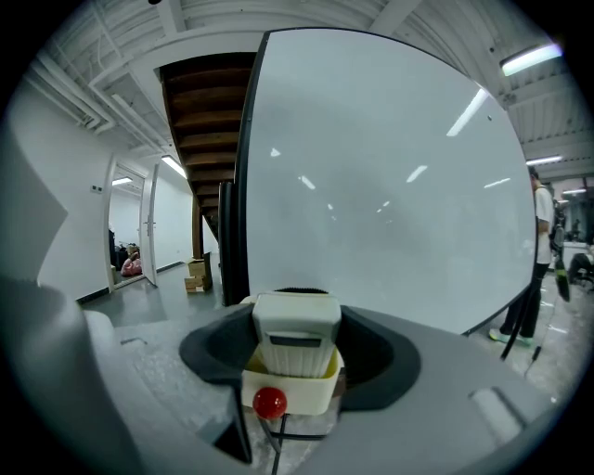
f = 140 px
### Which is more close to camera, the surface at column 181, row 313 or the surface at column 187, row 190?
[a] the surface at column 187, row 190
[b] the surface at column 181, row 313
[b]

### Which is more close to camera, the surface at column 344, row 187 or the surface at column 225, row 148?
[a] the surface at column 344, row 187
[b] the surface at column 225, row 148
[a]

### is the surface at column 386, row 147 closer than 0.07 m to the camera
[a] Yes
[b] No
[b]

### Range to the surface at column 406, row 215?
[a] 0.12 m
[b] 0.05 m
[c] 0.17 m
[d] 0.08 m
[c]

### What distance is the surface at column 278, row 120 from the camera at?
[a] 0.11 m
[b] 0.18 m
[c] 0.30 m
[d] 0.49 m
[b]

